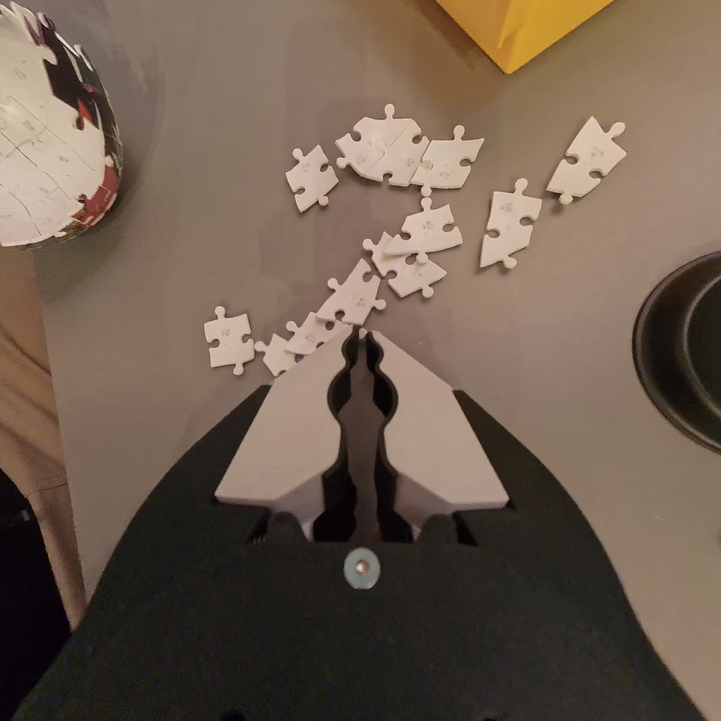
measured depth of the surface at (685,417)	0.124 metres
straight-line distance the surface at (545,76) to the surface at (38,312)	0.377 metres
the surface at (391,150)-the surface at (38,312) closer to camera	the surface at (391,150)
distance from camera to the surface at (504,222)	0.151 metres
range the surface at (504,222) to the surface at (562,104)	0.070 metres
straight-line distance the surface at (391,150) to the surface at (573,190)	0.095 metres
